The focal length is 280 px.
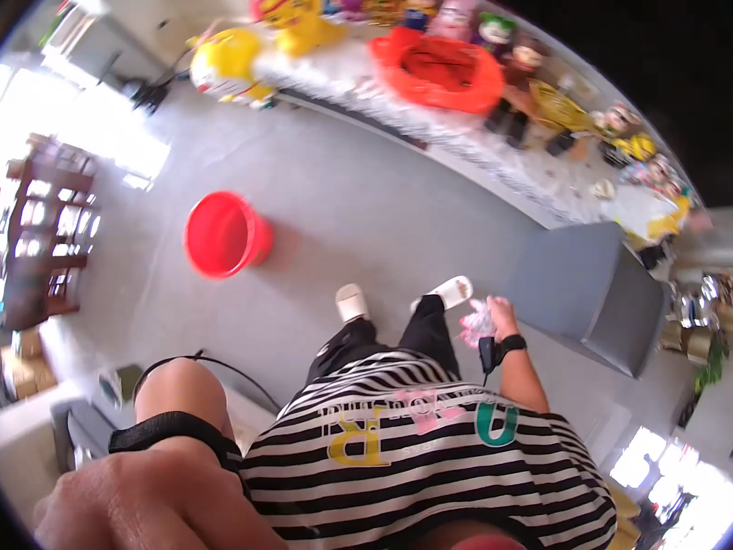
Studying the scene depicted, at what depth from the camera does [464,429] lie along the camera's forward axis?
0.189 m

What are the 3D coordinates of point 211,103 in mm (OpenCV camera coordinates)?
(-857, -932, 1167)

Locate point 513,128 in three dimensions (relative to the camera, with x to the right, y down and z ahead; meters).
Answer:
(0.471, -0.475, 0.738)

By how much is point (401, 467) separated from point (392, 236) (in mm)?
1083

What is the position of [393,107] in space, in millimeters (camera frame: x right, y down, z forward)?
(76, -505, 743)

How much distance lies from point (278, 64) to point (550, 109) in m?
0.945

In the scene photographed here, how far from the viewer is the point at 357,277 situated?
1201 millimetres

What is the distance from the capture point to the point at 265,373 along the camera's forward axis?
1184 millimetres

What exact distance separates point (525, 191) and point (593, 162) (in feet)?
1.158

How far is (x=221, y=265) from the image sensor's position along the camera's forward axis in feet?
2.928

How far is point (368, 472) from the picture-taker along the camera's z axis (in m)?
0.162

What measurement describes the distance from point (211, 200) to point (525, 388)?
1086 millimetres

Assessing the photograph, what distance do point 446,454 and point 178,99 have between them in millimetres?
1975

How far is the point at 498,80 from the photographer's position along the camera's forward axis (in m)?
0.588

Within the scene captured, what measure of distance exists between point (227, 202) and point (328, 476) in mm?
969

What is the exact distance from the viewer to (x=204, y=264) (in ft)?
2.931

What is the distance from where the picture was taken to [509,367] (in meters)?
0.426

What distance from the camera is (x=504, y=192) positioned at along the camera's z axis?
94.7 cm
